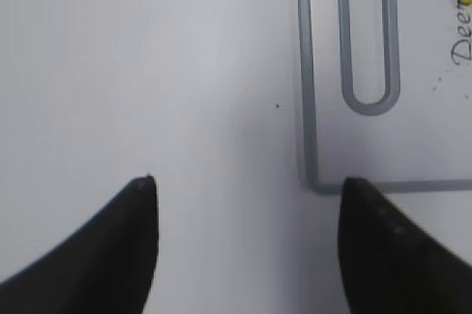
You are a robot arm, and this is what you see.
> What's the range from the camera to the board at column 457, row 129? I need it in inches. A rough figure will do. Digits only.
13
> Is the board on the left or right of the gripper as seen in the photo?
right
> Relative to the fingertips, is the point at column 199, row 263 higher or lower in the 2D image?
lower
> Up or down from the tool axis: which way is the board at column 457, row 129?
down
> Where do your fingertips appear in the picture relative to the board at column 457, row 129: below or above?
below
